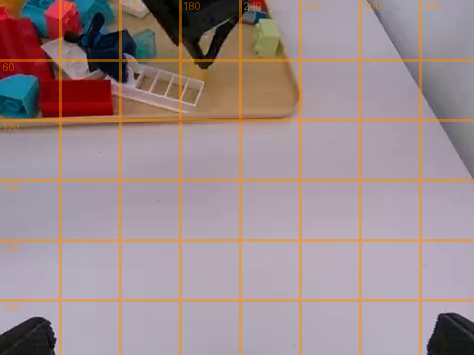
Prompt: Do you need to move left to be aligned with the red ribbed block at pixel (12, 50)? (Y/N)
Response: Y

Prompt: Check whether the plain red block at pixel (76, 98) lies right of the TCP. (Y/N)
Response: N

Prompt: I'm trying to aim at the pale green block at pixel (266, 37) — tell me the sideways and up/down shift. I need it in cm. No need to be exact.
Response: right 3 cm and up 3 cm

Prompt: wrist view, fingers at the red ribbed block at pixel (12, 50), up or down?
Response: up

